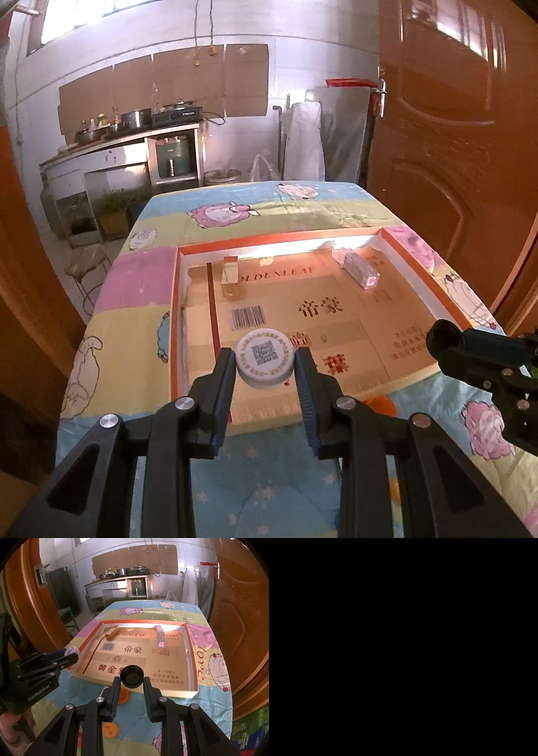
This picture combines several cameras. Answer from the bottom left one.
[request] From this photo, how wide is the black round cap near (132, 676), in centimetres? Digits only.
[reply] 2.9
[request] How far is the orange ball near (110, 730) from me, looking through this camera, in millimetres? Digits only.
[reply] 139
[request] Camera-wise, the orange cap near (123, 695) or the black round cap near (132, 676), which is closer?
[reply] black round cap
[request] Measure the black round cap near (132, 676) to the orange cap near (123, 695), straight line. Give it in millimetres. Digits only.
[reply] 80
